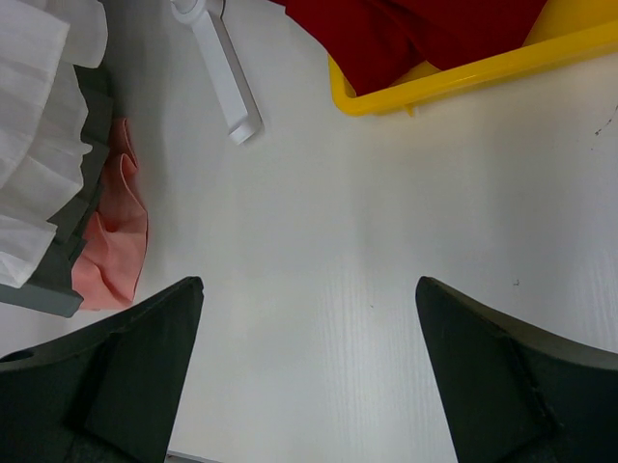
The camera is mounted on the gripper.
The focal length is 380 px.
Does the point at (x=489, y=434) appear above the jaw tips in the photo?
no
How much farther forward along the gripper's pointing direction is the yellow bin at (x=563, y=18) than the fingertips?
21.5 cm
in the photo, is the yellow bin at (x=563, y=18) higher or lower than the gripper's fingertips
higher
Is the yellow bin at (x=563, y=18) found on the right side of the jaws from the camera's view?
yes
